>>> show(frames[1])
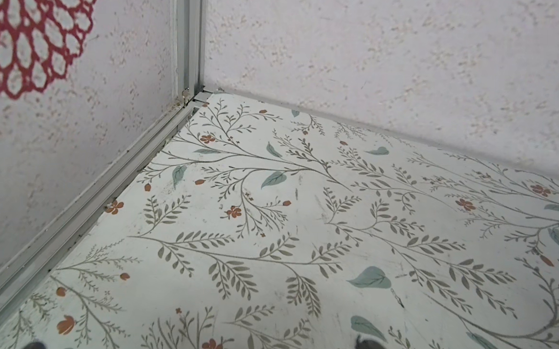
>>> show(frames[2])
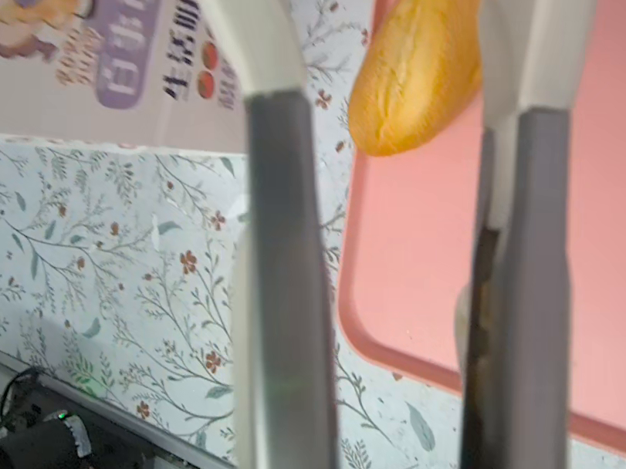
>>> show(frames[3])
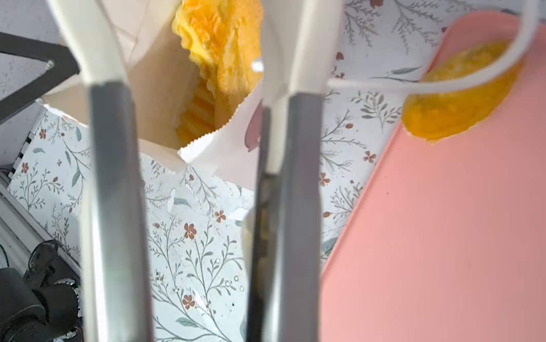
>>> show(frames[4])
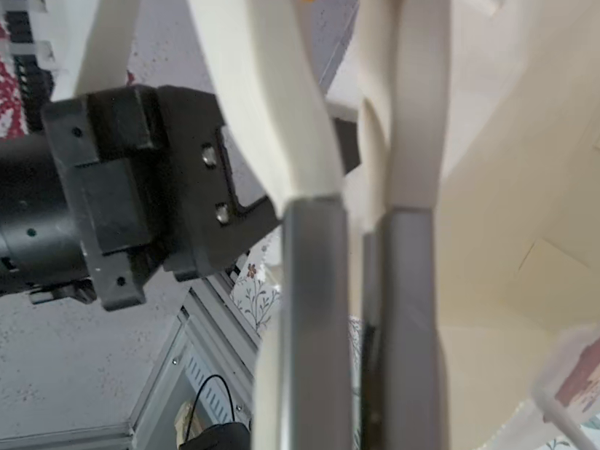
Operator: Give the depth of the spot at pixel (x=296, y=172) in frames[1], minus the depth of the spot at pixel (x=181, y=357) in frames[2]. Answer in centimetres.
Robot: -11.8 cm
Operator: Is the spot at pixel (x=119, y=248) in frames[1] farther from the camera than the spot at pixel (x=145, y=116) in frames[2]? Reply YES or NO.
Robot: NO
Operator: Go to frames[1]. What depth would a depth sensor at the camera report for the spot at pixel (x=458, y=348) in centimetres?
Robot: 24.9 cm
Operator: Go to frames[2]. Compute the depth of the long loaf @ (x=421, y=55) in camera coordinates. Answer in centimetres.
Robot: 27.2 cm
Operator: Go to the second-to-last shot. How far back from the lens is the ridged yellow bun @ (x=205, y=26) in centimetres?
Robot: 25.4 cm
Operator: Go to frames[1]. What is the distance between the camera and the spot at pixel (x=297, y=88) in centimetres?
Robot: 46.2 cm
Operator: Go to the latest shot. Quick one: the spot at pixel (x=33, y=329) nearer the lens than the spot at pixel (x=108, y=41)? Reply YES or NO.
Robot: NO
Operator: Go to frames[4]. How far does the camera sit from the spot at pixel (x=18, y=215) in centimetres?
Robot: 18.5 cm
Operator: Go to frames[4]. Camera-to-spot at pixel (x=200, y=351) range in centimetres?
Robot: 68.2 cm
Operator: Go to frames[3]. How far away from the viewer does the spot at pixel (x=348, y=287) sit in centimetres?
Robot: 39.6 cm
